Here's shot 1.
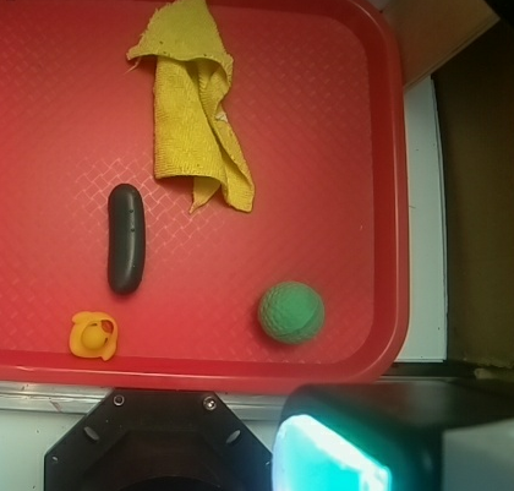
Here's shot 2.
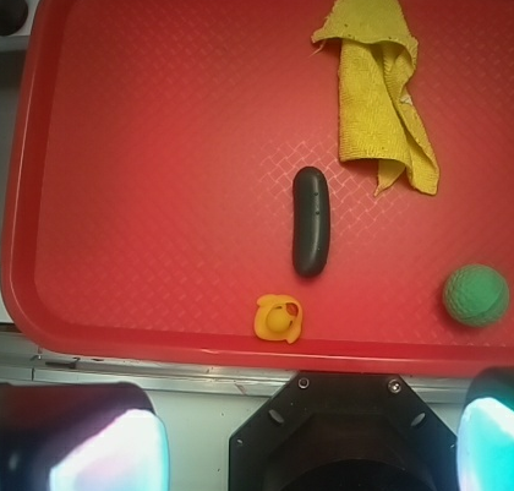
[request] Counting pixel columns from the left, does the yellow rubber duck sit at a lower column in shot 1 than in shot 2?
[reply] Yes.
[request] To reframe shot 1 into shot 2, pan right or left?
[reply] Left.
